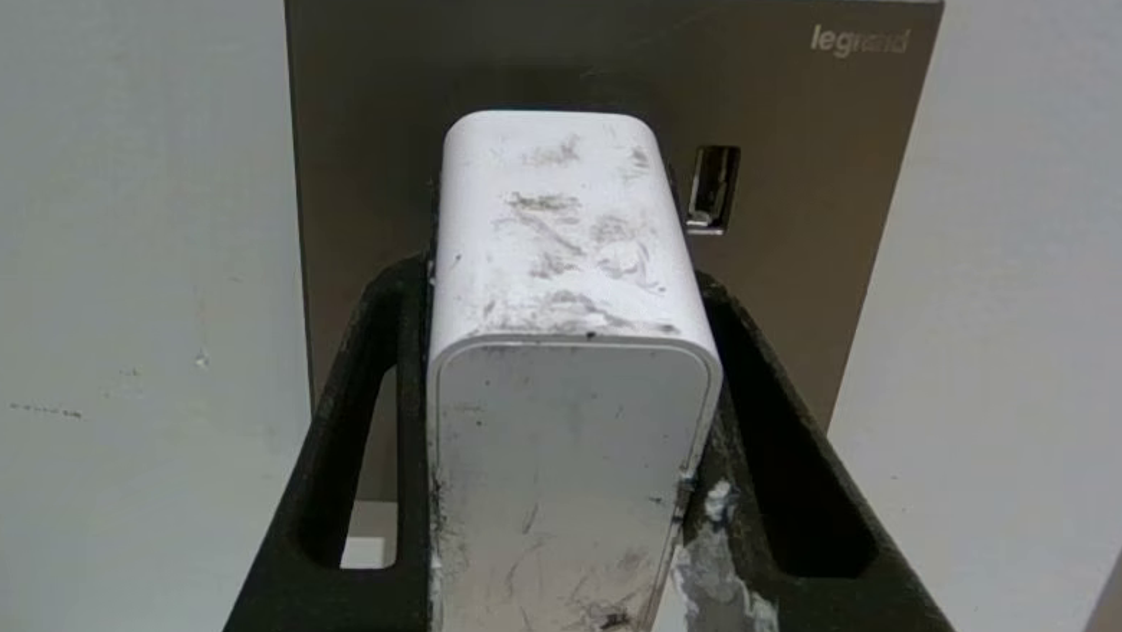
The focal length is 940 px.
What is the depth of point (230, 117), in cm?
14.8
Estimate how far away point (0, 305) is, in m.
0.168
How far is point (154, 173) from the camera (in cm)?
15.4
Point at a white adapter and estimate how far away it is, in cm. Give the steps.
Pixel: (570, 351)
Endpoints: (427, 382), (719, 382)
Size in the image = 719 - 427 = 292 px
True size: about 2.9 cm
Distance = focal length * true size / size in the image = 940 * 2.9 / 292 = 9.3 cm
